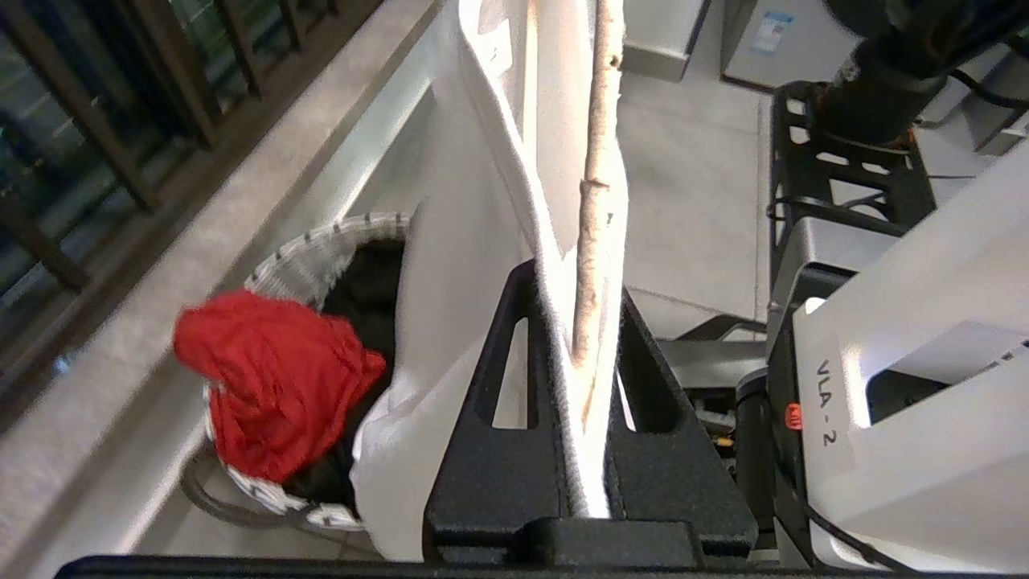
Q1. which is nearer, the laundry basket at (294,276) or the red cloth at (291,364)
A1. The red cloth.

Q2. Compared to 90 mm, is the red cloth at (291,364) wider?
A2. Yep.

